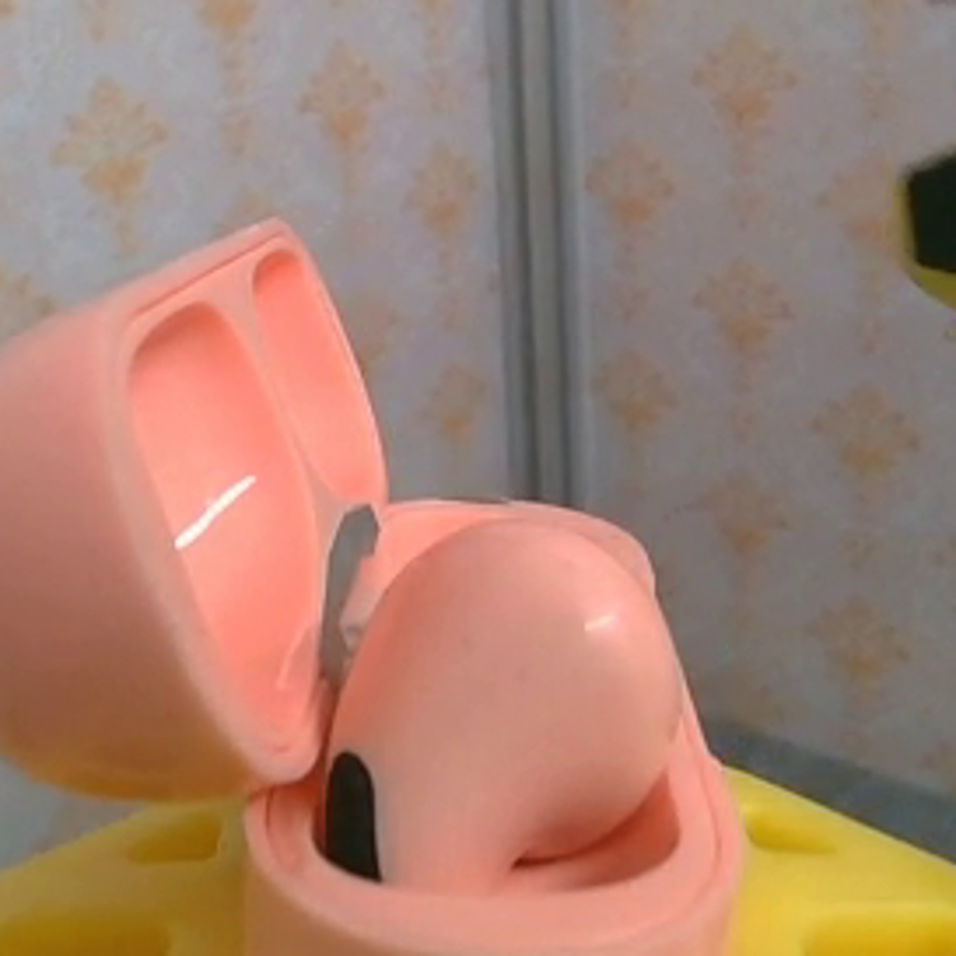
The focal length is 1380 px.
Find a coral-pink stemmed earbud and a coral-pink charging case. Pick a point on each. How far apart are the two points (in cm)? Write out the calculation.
Coral-pink stemmed earbud: pixel (509, 712), depth ≈ 6.6 cm
Coral-pink charging case: pixel (134, 485), depth ≈ 5.8 cm
Offset in the image plane ≈ 2.0 cm
Depth offset = 6.6 - 5.8 = 0.8 cm
Total distance = √(offset in the image plane² + depth offset²) = √(2.0² + 0.8²) = 2.2 cm
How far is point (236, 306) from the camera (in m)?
0.083
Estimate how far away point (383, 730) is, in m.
0.066
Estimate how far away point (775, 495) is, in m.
0.770
